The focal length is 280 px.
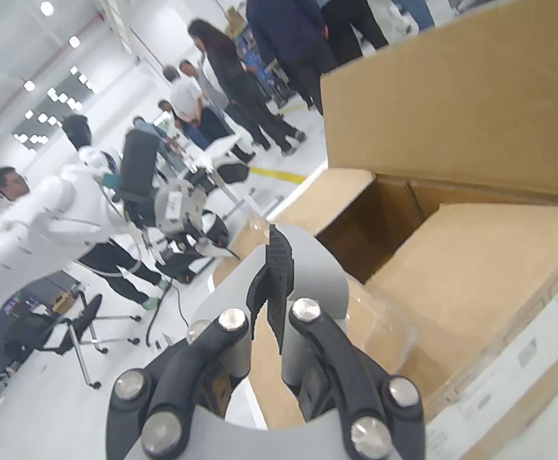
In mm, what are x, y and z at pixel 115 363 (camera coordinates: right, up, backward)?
(-1345, -1090, -2117)

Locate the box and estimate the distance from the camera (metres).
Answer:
(491, 276), 0.159 metres

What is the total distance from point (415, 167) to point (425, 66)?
0.080m

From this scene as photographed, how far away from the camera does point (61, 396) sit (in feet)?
7.476

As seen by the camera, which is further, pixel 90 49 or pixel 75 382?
pixel 90 49

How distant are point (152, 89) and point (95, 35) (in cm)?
141.0

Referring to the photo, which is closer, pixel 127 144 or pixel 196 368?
pixel 196 368

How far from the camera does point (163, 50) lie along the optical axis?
574.5 centimetres

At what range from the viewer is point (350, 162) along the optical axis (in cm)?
35.6

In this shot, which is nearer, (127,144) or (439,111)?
(439,111)

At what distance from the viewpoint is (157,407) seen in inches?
2.29

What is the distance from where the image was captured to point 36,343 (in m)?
1.908

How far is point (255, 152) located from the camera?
4.165 metres

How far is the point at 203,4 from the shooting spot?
4531 mm

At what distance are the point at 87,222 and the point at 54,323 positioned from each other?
242.7 centimetres

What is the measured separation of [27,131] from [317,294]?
293.63 inches

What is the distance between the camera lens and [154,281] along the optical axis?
8.741ft

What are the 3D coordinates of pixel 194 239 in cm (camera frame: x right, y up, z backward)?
(-11.1, -1.2, -35.1)
